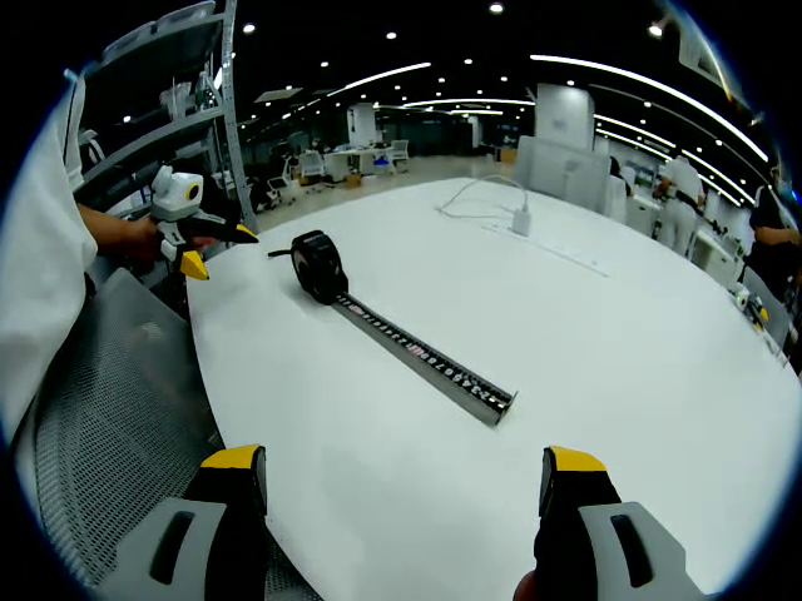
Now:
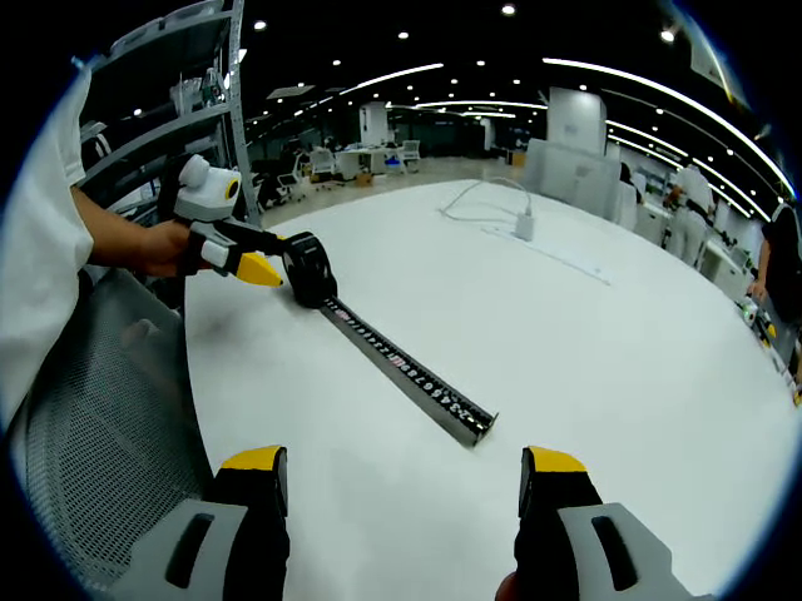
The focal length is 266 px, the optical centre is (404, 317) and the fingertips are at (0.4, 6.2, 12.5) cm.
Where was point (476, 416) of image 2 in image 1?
[497, 396]
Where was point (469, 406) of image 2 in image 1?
[489, 387]
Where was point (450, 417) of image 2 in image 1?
[472, 399]
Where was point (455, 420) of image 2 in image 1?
[477, 401]
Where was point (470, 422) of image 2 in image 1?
[492, 402]
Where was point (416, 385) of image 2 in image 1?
[437, 371]
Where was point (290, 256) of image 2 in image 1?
[301, 253]
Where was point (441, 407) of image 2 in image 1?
[463, 390]
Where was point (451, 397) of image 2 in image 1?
[471, 380]
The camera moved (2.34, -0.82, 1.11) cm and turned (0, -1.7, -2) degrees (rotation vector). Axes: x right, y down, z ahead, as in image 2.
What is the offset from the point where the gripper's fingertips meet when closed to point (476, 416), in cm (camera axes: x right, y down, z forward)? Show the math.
Same point in image 1: (497, 396)
Lens distortion: small
Without the rotation = (497, 396) rotated by (0, 1.7, 2) degrees = (503, 400)
Shift in x = 503 - 476 = 27 px
Pixels from centre = 503 - 404 = 99 px
Depth = (focal length * move right - pixels from centre * move ahead) / shift = (266 * 2.34 - 99 * 1.11) / 27 = (622.44 - 109.89) / 27 = 512.55 / 27 = 19.0 cm
Right of the camera ~ 5.5 cm
Down from the camera ~ 7.6 cm
Offset = (right, down, depth) - fingertips = (5.5, 7.6, 19.0) - (0.4, 6.2, 12.5) = (5.1, 1.4, 6.5) cm
Between the fingers? no
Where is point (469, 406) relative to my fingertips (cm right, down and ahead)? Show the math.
Same point in image 1: (489, 387)
Lens distortion: small
Without the rotation = (489, 387) rotated by (0, 1.7, 2) degrees = (495, 391)
Shift in x = 495 - 469 = 26 px
Pixels from centre = 495 - 404 = 91 px
Depth = (focal length * move right - pixels from centre * move ahead) / shift = (266 * 2.34 - 91 * 1.11) / 26 = (622.44 - 101.01) / 26 = 521.43 / 26 = 20.1 cm
Right of the camera ~ 5.2 cm
Down from the camera ~ 7.1 cm
Offset = (right, down, depth) - fingertips = (5.2, 7.1, 20.1) - (0.4, 6.2, 12.5) = (4.8, 0.9, 7.6) cm
Between the fingers? no
